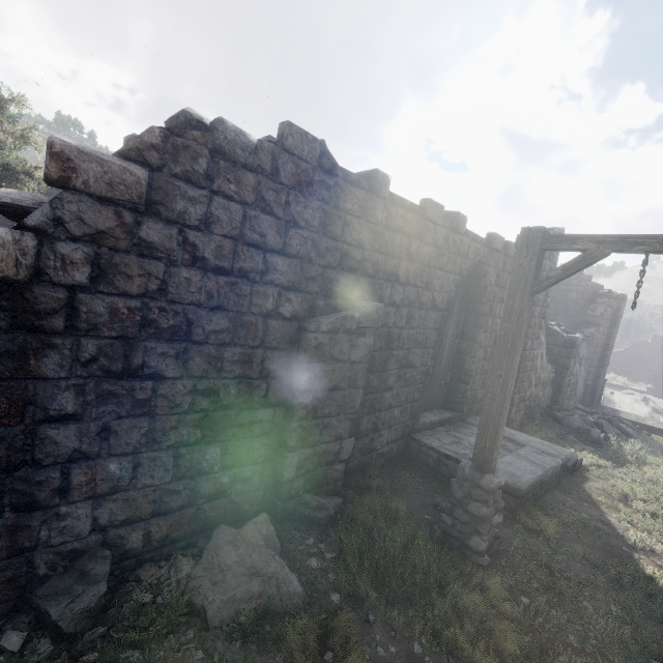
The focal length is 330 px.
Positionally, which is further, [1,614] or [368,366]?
[368,366]

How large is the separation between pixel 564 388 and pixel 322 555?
47.8ft

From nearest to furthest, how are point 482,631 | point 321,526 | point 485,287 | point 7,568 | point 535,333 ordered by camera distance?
1. point 7,568
2. point 482,631
3. point 321,526
4. point 485,287
5. point 535,333

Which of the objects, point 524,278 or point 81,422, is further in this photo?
point 524,278

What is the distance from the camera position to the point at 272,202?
4066 mm

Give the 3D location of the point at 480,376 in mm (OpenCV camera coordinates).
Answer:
(4211, 1277, 9391)

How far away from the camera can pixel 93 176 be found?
113 inches

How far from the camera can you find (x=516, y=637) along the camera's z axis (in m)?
3.54

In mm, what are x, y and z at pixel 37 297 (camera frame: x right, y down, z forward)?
(-2476, -284, 2795)

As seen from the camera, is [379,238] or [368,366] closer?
[379,238]

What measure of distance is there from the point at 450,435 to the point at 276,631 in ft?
19.0

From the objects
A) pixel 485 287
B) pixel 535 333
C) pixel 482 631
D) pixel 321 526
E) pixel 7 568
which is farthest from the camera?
pixel 535 333

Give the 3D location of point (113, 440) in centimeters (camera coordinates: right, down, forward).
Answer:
(-223, 112, 339)

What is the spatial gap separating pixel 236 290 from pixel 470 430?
23.6 ft

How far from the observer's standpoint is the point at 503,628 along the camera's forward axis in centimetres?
362

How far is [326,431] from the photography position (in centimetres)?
516

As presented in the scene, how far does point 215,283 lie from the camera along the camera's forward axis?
12.4ft

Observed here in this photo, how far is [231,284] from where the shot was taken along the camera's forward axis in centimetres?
391

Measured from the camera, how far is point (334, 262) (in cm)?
488

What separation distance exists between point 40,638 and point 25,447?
1.69 meters

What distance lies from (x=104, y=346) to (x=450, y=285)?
6358 millimetres

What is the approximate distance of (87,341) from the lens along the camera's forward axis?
308 centimetres

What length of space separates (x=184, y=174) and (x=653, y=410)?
4907 centimetres
